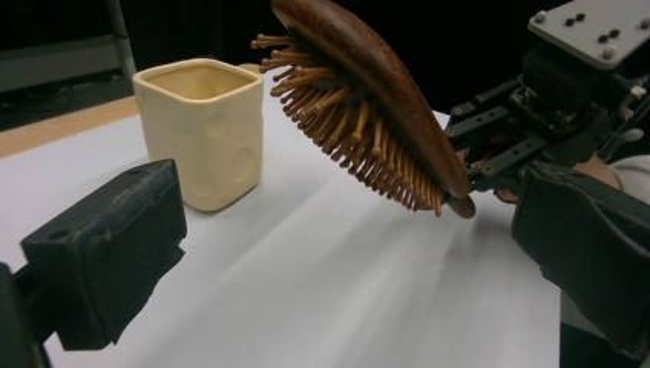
- Range to pixel (431, 235)?
A: 0.719 meters B: 1.097 meters C: 0.471 meters D: 0.309 meters
- D
- Range to the cup at (200, 129)?
A: 0.242 meters B: 0.376 meters
- A
- Range to pixel (615, 123)?
A: 0.435 meters B: 0.305 meters C: 0.213 meters D: 0.622 meters
- C
- Range to pixel (183, 325)?
A: 0.213 meters B: 0.145 meters
- A
- Range to pixel (184, 319)?
A: 0.216 meters B: 0.036 meters C: 0.119 meters D: 0.065 meters
- A
- Range to pixel (290, 224)?
A: 0.193 meters B: 0.299 meters
- B
